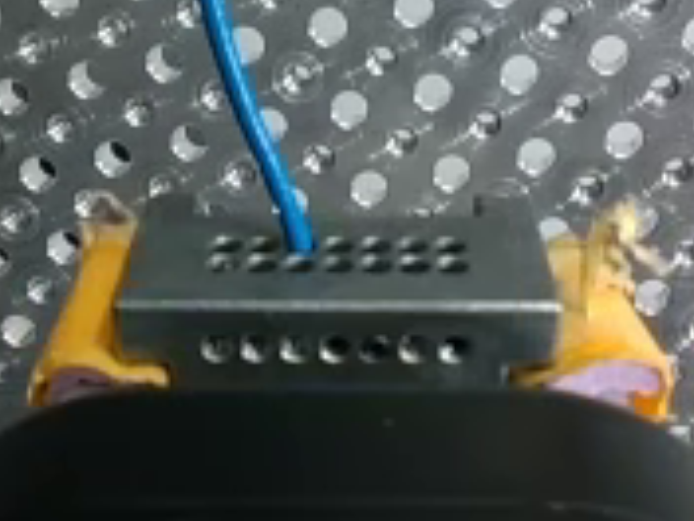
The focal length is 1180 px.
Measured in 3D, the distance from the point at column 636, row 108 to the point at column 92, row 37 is 5.0 inches.
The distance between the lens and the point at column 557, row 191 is 10.8 inches.
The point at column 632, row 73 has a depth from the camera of 10.2 inches.
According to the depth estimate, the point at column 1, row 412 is 12.7 inches from the camera.
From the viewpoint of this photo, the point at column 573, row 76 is 10.3 inches away.
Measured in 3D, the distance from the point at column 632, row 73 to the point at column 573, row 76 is 0.5 inches.
